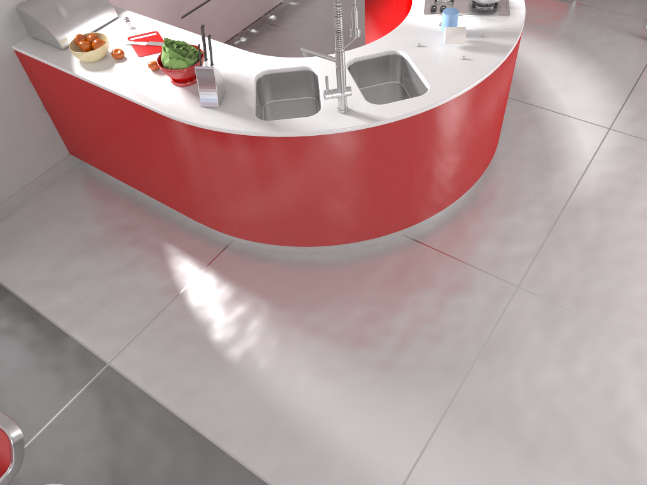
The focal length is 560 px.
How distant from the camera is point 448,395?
8.40ft

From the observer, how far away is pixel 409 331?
279 cm

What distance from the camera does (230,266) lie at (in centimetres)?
314

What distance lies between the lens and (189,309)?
297 centimetres

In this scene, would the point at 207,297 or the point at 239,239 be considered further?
the point at 239,239

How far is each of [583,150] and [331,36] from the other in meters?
2.23

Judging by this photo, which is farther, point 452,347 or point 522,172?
point 522,172

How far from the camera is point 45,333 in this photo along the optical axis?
2.93 meters

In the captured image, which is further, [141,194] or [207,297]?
[141,194]

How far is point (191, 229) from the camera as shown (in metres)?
3.34

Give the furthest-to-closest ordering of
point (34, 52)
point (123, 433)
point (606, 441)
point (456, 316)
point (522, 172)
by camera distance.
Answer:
point (522, 172) → point (34, 52) → point (456, 316) → point (123, 433) → point (606, 441)

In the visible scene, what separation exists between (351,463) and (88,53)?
7.83 ft

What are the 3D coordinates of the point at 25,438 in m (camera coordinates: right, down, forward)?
(-1.37, 0.90, 2.57)

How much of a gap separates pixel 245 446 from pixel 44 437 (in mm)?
937

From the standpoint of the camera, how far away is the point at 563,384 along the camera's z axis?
2558 millimetres

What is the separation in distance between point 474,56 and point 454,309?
1263 mm

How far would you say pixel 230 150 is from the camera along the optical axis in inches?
103

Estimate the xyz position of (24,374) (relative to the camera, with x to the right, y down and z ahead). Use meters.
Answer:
(-1.49, 0.66, 2.79)

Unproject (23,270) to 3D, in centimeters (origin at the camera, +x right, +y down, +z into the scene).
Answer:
(-173, 16, 323)

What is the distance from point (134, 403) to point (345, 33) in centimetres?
339

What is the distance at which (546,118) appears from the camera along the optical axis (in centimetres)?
378

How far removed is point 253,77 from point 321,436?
1735mm

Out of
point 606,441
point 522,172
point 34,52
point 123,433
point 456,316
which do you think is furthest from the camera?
point 522,172
